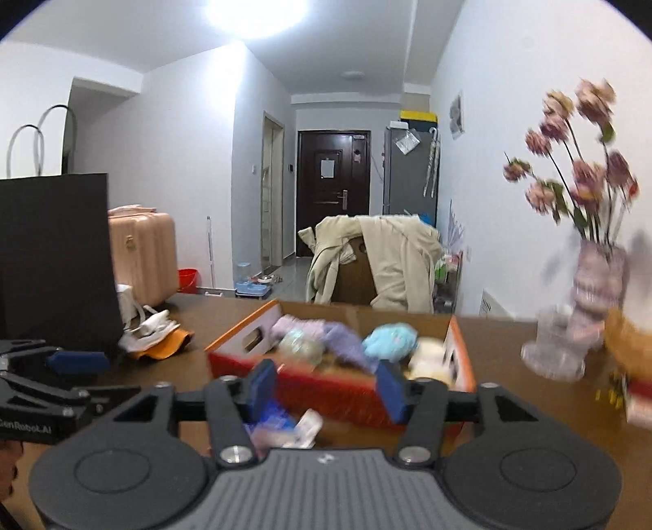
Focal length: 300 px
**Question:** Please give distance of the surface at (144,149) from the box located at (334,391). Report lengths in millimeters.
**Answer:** approx. 3562 mm

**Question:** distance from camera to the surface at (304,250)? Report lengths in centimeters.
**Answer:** approx. 498.6 cm

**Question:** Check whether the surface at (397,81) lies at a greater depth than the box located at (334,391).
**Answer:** yes

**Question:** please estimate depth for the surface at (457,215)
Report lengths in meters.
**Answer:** approx. 2.093 m

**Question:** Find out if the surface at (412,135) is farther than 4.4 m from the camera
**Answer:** no

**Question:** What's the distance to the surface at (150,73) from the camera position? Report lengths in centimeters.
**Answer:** approx. 236.4 cm

